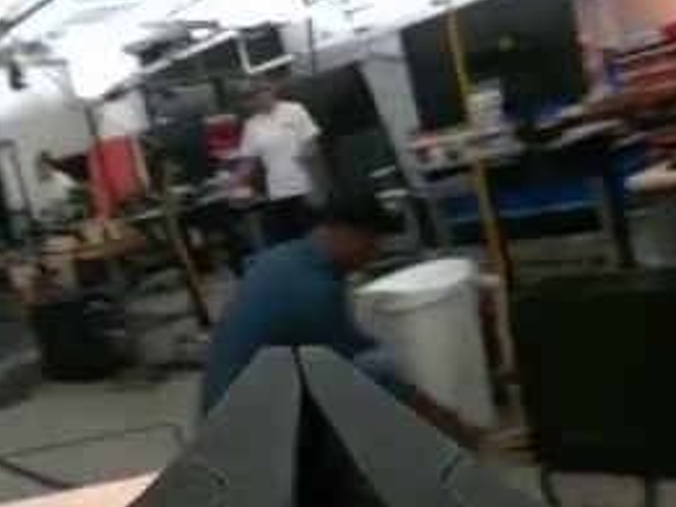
Question: Estimate the distance from the camera to the surface at (185, 336).
Answer: Around 5.11 meters

Question: Tell me the distance from the viewpoint to the surface at (81, 349).
Answer: Around 4.96 meters

Question: Based on this photo, what's the distance between the surface at (227, 120) and the surface at (479, 490)?
Answer: Around 4.82 meters

Question: Is the surface at (495, 40) or the surface at (206, 42) the nearer one?
Answer: The surface at (495, 40)

Question: Can you tell how far the surface at (479, 490) is from the camera?
Answer: Around 0.07 meters

Question: How far is the surface at (596, 97) from where the picture was taken?
Answer: Around 2.94 meters

